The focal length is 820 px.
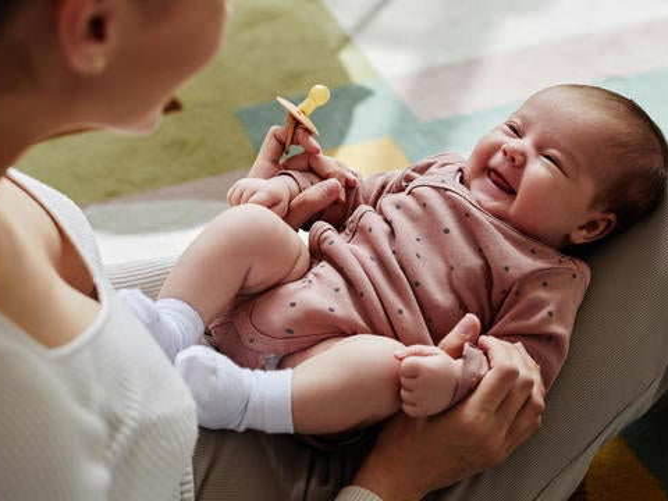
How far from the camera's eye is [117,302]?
622mm

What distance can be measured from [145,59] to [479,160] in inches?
25.7

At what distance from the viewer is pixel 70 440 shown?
52 centimetres

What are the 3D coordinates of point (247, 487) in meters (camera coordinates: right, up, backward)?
(-0.08, -0.23, -0.79)

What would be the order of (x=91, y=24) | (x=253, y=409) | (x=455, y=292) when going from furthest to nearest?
1. (x=455, y=292)
2. (x=253, y=409)
3. (x=91, y=24)

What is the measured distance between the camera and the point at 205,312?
877 mm

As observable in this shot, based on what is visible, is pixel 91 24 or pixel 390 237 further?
pixel 390 237

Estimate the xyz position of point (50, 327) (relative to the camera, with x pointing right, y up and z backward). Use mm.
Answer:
(-184, -50, -530)

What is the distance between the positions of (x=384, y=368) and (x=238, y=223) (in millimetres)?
227

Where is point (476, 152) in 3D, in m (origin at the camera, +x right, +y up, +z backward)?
(0.18, 0.12, -1.04)

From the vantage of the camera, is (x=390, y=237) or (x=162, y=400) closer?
(x=162, y=400)

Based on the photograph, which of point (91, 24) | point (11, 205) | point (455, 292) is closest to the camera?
point (91, 24)

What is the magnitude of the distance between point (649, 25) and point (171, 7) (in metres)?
1.79

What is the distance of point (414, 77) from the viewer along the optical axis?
6.15ft

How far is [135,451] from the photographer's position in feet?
1.93

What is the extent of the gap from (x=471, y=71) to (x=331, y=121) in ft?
1.20

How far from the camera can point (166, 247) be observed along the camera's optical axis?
5.09ft

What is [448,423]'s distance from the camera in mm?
814

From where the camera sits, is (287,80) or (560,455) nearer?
(560,455)

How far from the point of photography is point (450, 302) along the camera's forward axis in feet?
3.07

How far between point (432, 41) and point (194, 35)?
1.59 meters

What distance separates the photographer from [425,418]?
832 mm

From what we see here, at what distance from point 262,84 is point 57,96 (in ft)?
4.73
